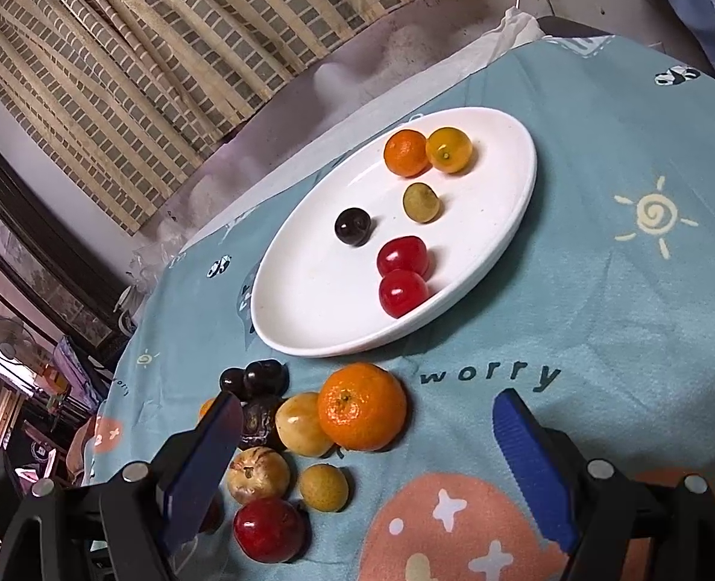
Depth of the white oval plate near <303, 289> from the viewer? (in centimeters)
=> 32.3
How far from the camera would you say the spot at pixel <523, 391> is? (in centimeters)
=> 14.7
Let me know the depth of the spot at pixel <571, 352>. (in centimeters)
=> 13.9
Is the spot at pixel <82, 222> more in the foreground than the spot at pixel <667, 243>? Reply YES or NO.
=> NO
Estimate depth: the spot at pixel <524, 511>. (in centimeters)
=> 11.5
